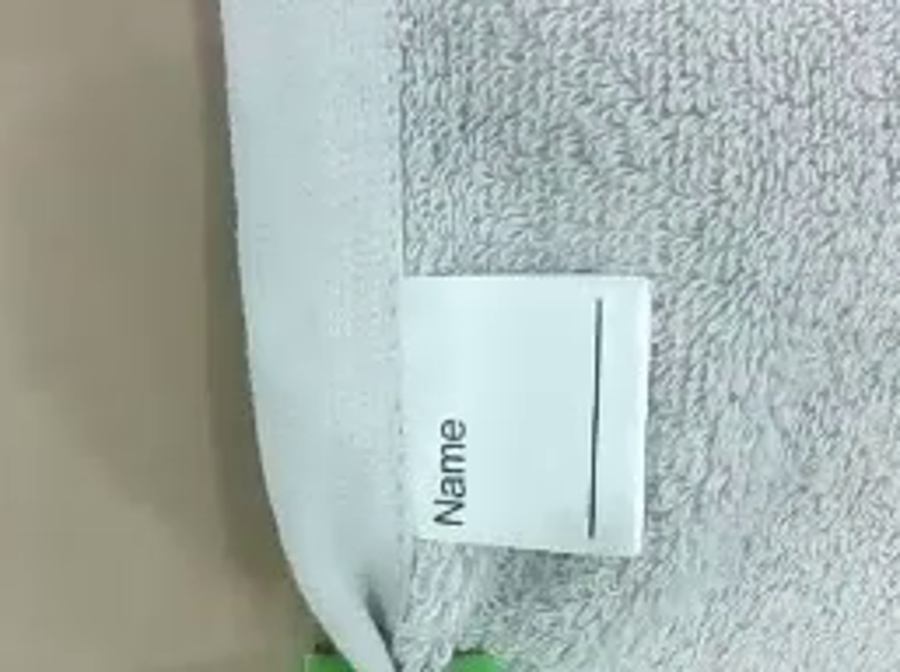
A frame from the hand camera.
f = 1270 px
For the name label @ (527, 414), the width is 1 in.
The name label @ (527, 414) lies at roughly 6 in from the camera.
